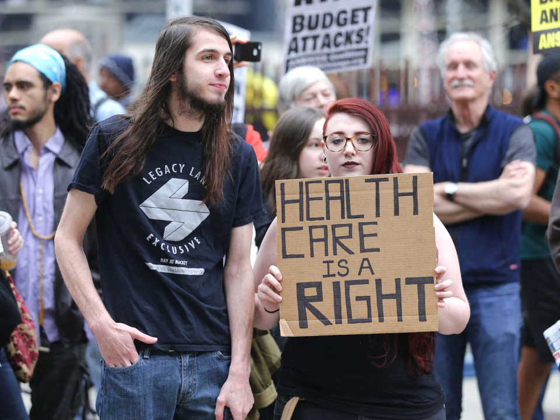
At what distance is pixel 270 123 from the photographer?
1853 centimetres

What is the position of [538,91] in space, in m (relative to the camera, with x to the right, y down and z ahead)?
(1.74, -0.80, 9.04)

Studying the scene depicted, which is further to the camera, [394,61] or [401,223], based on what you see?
[394,61]

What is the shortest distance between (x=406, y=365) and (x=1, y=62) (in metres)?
28.8

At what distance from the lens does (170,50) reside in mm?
5004

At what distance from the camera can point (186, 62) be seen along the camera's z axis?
5027mm

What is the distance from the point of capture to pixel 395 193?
4.54 metres

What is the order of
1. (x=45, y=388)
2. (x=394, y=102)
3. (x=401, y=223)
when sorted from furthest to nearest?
(x=394, y=102) → (x=45, y=388) → (x=401, y=223)

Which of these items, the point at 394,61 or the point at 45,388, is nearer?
the point at 45,388

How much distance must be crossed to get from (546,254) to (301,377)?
154 inches

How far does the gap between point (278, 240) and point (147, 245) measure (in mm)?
568

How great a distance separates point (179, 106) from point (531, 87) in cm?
628

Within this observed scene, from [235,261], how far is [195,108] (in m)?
0.64

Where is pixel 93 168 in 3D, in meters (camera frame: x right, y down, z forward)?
(-0.67, -0.15, 4.83)

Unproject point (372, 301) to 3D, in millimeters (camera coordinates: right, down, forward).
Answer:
(308, 305, 4473)

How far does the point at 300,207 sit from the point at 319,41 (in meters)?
5.89

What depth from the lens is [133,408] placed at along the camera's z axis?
15.5ft

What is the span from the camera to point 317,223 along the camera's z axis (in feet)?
15.1

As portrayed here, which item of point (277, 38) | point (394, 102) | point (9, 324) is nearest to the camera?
point (9, 324)

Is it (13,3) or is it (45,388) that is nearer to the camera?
(45,388)

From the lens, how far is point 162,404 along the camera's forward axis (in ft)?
15.6

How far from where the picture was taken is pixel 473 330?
746 centimetres

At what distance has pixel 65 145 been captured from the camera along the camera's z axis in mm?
7676
